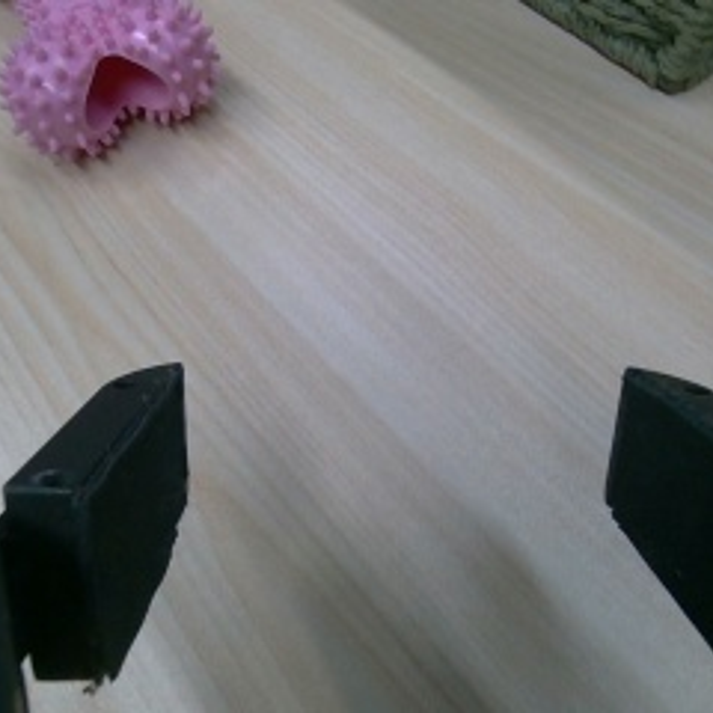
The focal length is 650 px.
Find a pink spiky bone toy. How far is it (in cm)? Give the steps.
Pixel: (111, 60)
Edges: (1, 78), (215, 78)
Span in the image = 215 - 1 = 214 px
Real span ~ 5.4 cm
Depth = focal length * real span / span in the image = 650 * 5.4 / 214 = 16.4 cm
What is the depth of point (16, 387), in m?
0.151
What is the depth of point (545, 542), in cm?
13.0
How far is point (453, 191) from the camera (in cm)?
17.3
